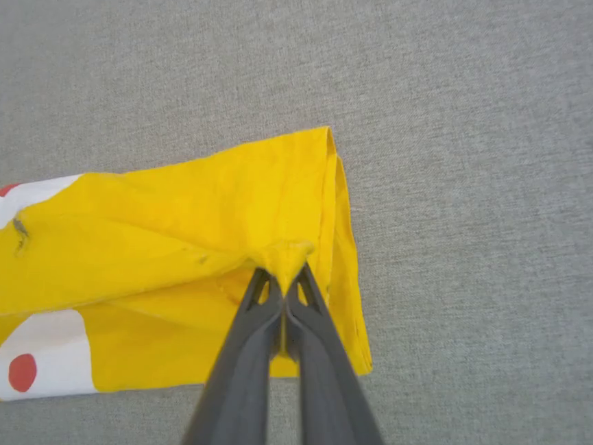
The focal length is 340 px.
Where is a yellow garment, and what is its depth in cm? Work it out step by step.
Pixel: (55, 287)
Opposite edges: (79, 176), (101, 391)
Span in the image = √((101 - 79)² + (391 - 176)²) = 216 px
Physical span ≈ 11.4 cm
Depth = focal length × physical span / span in the image = 340 × 11.4 / 216 = 17.9 cm
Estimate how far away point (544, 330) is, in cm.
12.8
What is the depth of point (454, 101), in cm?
15.1
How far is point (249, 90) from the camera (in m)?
0.182
